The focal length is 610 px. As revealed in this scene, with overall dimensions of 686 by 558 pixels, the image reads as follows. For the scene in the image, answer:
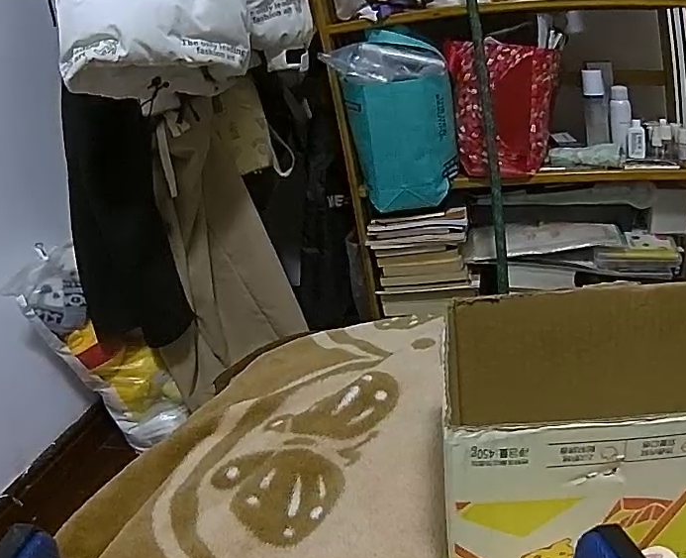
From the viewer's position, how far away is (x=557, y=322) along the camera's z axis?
1.216ft

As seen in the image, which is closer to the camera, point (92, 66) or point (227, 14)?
point (92, 66)

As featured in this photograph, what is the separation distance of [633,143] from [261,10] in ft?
2.367

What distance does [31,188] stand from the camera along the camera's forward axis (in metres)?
1.114

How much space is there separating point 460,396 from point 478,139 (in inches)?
29.93

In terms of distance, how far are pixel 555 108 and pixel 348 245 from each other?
0.514m

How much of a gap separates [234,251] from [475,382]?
811mm

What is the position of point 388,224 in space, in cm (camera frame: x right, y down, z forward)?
(8.5, -10.3, 114.7)

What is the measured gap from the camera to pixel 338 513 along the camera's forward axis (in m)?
0.382

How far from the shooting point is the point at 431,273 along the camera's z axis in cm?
117.5

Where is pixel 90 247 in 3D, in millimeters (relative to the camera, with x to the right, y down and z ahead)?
(-438, -63, 1005)

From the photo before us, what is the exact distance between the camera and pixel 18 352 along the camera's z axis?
1078 mm

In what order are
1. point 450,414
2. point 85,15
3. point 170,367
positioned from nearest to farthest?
1. point 450,414
2. point 85,15
3. point 170,367

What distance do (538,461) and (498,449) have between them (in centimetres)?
1.9

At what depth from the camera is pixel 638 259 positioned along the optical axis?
1.094m

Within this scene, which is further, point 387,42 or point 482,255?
point 482,255

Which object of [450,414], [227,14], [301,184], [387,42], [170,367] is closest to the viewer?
[450,414]

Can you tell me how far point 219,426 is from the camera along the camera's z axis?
52.6 centimetres

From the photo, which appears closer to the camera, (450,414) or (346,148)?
(450,414)

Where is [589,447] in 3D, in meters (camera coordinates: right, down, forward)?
(0.106, 0.069, 0.239)

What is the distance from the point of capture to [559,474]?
0.814 ft

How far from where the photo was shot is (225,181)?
1103mm

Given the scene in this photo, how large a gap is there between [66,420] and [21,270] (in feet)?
1.134
